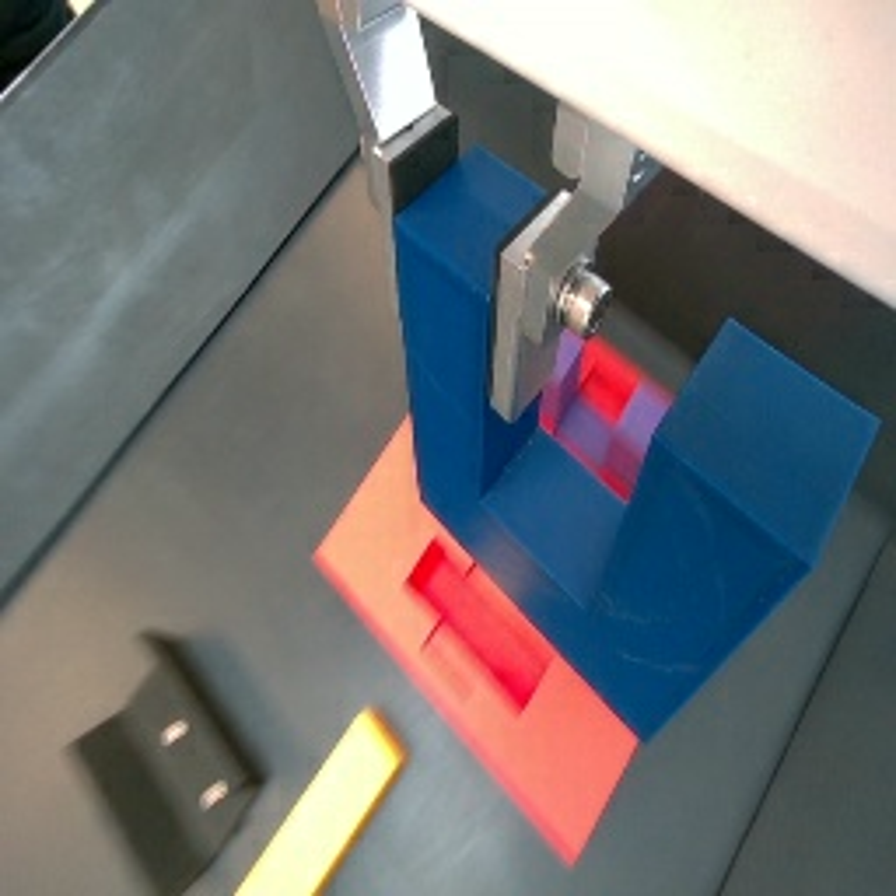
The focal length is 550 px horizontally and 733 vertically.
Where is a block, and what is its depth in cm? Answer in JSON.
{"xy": [323, 824], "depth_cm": 36.7}
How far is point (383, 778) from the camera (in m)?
0.371
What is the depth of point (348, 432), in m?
0.487
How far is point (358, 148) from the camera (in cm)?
57.6
